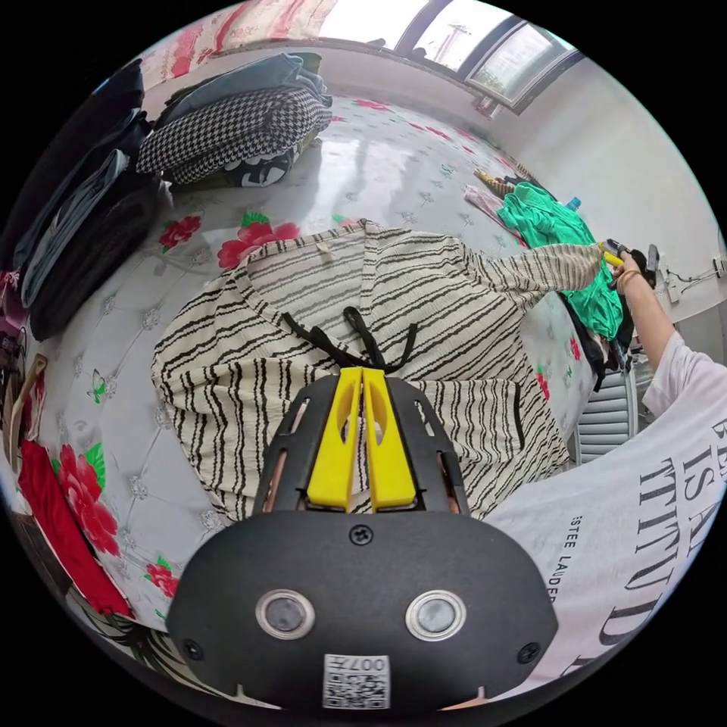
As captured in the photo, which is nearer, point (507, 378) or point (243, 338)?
point (243, 338)

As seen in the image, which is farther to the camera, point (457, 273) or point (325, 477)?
point (457, 273)

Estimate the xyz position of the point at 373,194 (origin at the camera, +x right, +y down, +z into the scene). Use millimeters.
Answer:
(13, -383, 372)

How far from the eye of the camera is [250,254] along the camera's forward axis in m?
0.26

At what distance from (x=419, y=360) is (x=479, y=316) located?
16.3cm

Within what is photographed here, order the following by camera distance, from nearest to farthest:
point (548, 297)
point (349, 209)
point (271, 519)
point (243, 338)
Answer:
point (271, 519) → point (243, 338) → point (349, 209) → point (548, 297)

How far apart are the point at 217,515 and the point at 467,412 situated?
38.6 cm

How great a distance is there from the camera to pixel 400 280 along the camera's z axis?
329 millimetres

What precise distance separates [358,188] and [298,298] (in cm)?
31.5

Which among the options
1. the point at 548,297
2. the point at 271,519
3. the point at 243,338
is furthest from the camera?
the point at 548,297

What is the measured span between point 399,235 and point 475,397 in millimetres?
314

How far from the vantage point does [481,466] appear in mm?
305

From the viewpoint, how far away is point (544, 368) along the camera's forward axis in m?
0.41

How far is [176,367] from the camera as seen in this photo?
20.4cm

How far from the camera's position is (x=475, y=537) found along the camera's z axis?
1.73 inches

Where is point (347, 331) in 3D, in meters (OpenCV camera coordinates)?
(-0.028, -0.053, 0.287)

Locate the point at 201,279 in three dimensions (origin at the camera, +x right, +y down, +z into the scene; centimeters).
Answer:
(-24.8, -13.6, 24.3)

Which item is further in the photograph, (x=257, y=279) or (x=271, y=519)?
(x=257, y=279)

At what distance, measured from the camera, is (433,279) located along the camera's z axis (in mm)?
346

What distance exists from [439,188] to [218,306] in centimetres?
63.0

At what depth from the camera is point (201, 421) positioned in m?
0.20

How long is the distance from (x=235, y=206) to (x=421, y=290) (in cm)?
37.8

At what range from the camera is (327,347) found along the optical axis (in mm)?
253
